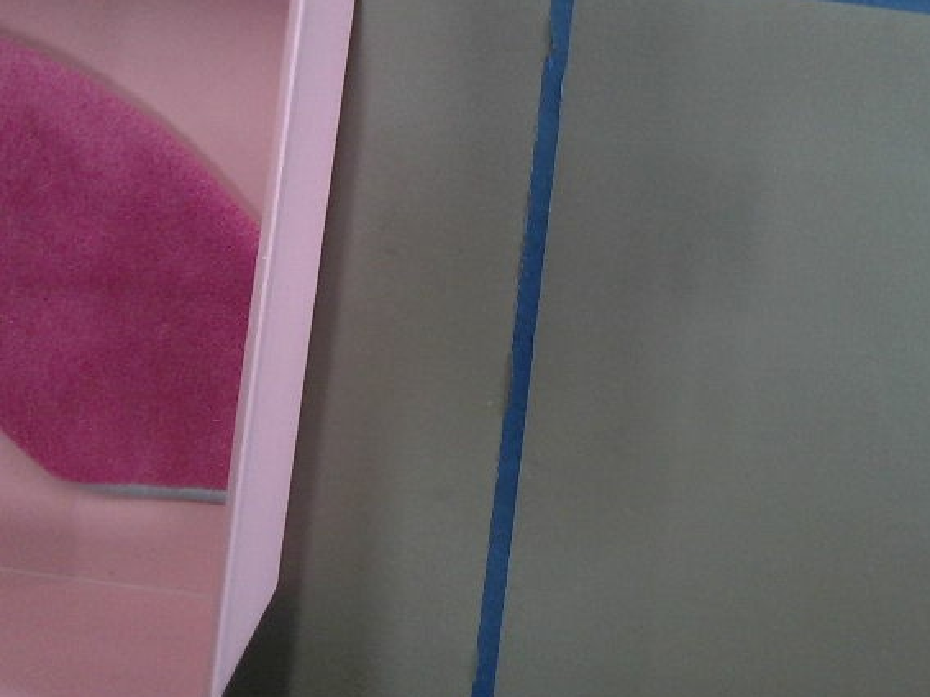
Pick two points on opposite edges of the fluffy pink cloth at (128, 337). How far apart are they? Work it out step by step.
Actual size ≈ 16.5 cm
Endpoints: (128, 105), (128, 482)
Size in the image = 482 - 105 = 377 px
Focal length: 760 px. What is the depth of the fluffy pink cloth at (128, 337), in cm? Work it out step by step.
Distance from the camera = focal length * actual size / size in the image = 760 * 16.5 / 377 = 33.3 cm
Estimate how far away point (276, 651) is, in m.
0.34
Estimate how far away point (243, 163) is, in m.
0.33
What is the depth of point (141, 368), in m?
0.33
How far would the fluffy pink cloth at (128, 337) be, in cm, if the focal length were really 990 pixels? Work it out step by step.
Distance from the camera = focal length * actual size / size in the image = 990 * 16.5 / 377 = 43.3 cm
